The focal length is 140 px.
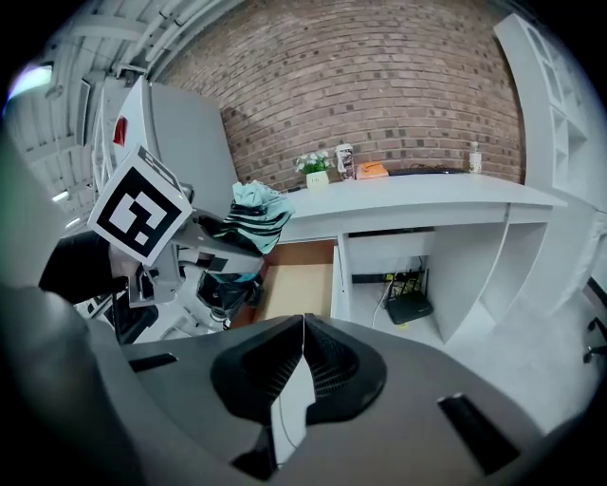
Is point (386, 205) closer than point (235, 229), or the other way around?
point (235, 229)

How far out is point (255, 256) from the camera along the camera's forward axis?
175mm

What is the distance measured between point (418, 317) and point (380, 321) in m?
0.222

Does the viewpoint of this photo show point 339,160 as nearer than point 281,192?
Yes

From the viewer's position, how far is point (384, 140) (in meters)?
0.604

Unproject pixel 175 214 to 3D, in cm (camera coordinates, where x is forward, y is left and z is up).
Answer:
(8.6, 9.7, 2.3)

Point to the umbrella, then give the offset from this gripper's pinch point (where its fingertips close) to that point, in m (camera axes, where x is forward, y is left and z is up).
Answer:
(251, 219), offset (0.051, 0.053, 0.081)

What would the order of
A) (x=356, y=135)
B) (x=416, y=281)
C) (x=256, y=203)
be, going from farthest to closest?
(x=416, y=281)
(x=356, y=135)
(x=256, y=203)

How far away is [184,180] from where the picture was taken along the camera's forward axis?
496 millimetres

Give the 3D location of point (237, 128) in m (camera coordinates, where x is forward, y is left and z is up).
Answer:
(0.742, 0.437, 0.757)

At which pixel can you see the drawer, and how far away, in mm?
(296, 290), 445 mm

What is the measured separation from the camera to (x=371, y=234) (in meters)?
0.745

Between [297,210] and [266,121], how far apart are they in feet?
2.568

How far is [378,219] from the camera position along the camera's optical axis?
0.308 m

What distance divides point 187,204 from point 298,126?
86.1 cm

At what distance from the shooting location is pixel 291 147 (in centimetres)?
74.3

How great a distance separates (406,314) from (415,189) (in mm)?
696

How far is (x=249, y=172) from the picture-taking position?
875 mm

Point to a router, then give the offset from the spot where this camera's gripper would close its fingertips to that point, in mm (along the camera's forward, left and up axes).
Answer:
(410, 308), offset (561, -611, -319)

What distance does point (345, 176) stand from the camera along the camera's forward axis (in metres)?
0.682
